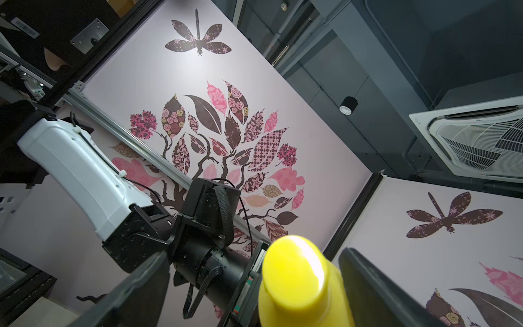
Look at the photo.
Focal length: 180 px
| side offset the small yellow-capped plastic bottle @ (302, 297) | right 1.8 centimetres |
